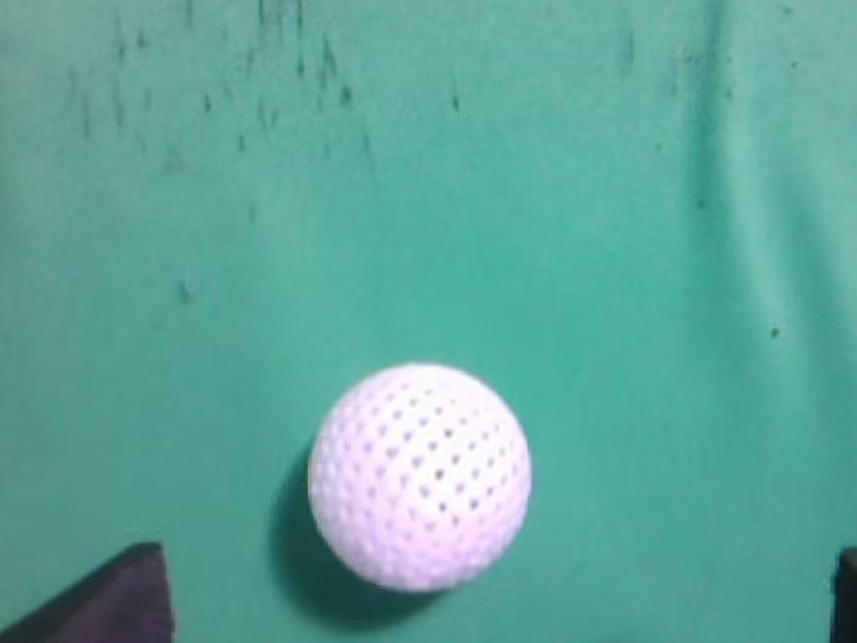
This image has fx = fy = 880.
More than 6cm wide: is that true of the white dimpled ball? Reply YES or NO. NO
What depth does the camera see the white dimpled ball at (centimeters)? 14.4cm
